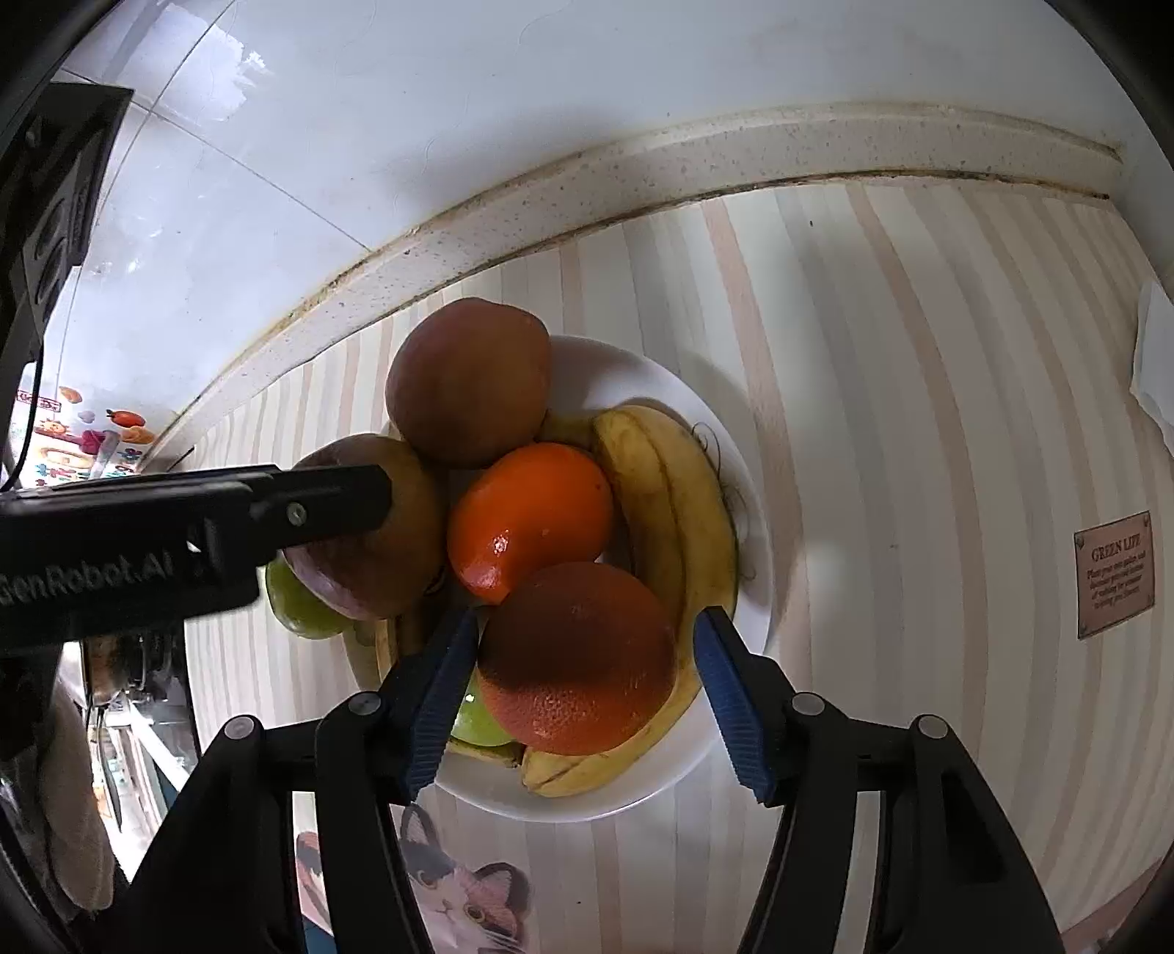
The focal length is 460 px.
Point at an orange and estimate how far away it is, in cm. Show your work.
Pixel: (540, 508)
Edges: (448, 553), (606, 480)
Apparent span = √((606 − 448)² + (553 − 480)²) = 174 px
Physical span ≈ 5.8 cm
Depth = focal length × physical span ÷ apparent span = 460 × 5.8 ÷ 174 = 15.3 cm
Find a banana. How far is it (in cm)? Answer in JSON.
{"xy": [703, 544], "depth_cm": 14.0}
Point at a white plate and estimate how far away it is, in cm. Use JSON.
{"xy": [596, 376], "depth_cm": 18.0}
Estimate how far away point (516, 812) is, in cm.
15.5
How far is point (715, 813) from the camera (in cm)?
15.5
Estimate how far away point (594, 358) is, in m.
0.178
